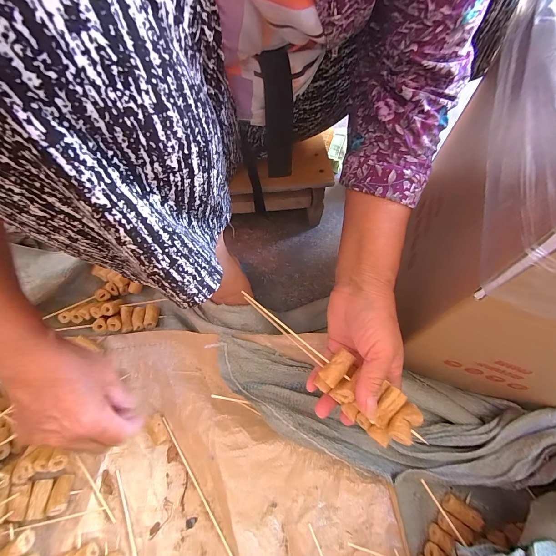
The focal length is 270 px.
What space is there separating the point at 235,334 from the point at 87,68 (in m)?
0.309

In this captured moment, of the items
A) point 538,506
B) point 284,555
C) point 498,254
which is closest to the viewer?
point 498,254

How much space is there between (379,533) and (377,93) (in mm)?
480

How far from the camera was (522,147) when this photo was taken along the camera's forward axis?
20.7 centimetres

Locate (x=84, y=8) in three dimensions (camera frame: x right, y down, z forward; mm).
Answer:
(-60, -83, 84)

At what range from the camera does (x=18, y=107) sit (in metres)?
0.089

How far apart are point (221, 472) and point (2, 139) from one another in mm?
382

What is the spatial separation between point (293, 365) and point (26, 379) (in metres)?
0.268

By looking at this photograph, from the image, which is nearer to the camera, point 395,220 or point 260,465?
point 395,220

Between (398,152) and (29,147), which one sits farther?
(398,152)

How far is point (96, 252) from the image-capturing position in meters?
0.174

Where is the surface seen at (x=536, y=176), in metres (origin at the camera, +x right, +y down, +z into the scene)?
(0.167, -0.065, 0.177)

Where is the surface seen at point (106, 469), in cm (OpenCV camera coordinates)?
(-22.5, 25.1, 36.0)

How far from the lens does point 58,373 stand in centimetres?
23.0

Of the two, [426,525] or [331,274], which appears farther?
[331,274]

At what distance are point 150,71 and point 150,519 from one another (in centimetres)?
45.5

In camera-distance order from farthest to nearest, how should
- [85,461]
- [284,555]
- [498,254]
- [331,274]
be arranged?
[331,274], [85,461], [284,555], [498,254]

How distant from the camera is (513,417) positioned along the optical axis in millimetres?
334

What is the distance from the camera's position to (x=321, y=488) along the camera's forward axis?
349 mm

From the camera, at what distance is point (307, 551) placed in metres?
0.320

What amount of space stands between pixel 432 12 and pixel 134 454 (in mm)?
551

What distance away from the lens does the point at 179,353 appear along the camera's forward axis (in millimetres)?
414

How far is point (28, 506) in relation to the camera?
0.326m
